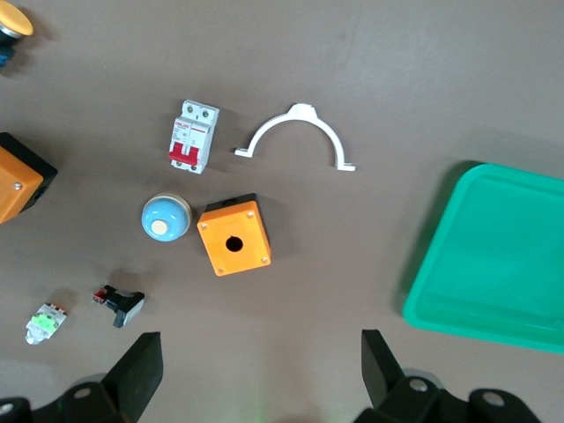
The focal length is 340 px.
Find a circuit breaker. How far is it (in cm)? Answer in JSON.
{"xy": [195, 125], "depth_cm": 36.5}
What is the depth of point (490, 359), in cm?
58.2
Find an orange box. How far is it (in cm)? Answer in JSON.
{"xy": [232, 229], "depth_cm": 41.2}
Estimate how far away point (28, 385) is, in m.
0.587
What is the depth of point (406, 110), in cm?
42.5
